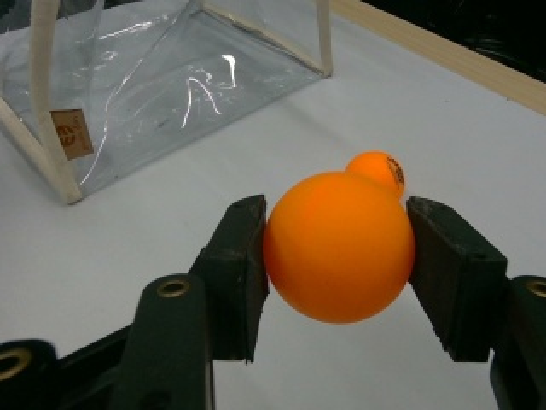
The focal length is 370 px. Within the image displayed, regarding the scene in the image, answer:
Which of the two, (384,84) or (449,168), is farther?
(384,84)

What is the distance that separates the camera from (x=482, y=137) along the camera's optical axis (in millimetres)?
288

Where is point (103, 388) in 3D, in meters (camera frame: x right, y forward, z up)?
(-0.028, 0.064, -0.031)

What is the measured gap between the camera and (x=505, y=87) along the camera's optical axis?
37.1 centimetres

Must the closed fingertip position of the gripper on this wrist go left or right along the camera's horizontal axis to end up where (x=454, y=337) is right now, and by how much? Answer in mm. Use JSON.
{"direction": "right", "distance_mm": 18}

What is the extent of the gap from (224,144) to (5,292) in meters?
0.163

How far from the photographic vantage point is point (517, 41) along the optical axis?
1.484 m

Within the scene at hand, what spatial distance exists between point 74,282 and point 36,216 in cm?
6.3

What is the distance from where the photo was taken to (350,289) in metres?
0.081

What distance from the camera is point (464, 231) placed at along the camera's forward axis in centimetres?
7.7

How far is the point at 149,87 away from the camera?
1.131 feet

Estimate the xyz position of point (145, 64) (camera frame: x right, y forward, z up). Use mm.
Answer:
(-122, 371, 137)

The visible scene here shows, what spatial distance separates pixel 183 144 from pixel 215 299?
236 mm

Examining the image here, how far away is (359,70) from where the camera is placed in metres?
0.358

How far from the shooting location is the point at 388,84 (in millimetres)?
342

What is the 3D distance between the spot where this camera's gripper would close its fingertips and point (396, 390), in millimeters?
110

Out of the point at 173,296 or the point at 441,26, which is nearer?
the point at 173,296

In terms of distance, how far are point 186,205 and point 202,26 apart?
26.4 cm

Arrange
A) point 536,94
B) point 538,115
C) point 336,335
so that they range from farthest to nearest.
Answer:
1. point 536,94
2. point 538,115
3. point 336,335

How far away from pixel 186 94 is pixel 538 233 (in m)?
0.295

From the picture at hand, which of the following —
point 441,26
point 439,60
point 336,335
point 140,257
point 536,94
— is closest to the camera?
point 336,335

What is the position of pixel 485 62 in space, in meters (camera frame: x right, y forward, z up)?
(0.246, 0.407, 0.166)

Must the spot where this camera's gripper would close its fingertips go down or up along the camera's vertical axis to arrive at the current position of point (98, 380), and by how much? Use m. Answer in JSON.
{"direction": "down", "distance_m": 0.023}

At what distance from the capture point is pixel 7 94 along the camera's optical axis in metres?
0.336

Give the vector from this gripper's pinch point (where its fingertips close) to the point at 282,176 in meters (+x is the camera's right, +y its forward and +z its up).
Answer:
(-0.012, 0.156, 0.027)

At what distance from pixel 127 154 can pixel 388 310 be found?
0.215 m
